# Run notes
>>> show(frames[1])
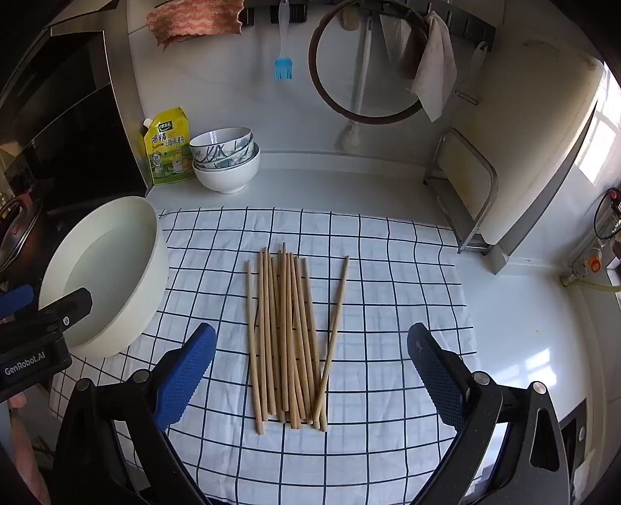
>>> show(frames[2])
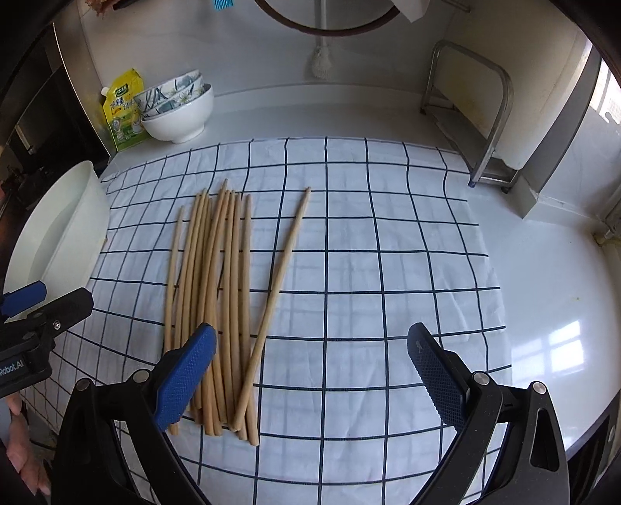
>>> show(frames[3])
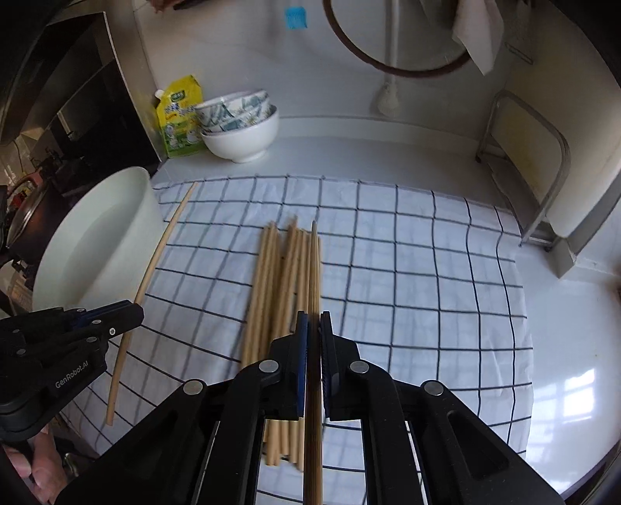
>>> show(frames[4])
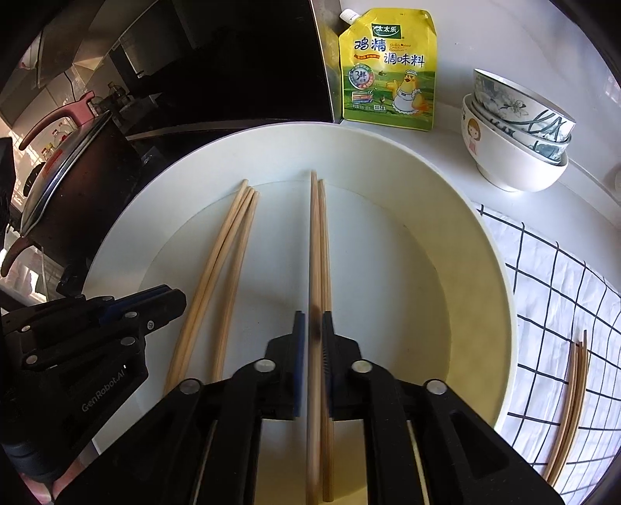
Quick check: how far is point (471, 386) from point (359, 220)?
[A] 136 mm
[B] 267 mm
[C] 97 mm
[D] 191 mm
[A] 136 mm
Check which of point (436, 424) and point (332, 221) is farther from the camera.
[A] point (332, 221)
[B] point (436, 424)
[A] point (332, 221)
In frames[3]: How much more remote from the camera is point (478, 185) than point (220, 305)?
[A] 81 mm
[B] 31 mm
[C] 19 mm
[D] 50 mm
[A] 81 mm
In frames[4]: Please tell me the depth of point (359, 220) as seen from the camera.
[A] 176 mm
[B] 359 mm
[A] 176 mm
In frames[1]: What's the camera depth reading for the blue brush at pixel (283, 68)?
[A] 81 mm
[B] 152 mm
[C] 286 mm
[C] 286 mm
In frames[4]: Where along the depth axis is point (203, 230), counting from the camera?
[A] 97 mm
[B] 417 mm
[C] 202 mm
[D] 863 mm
[C] 202 mm
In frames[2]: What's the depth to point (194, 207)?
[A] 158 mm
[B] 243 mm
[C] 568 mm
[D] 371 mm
[B] 243 mm
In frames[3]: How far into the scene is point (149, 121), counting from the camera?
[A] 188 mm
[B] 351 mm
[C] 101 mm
[B] 351 mm
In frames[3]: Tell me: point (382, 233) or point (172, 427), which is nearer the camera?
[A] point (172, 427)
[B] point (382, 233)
[A] point (172, 427)
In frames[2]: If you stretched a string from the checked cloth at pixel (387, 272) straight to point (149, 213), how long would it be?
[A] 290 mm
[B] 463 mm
[A] 290 mm
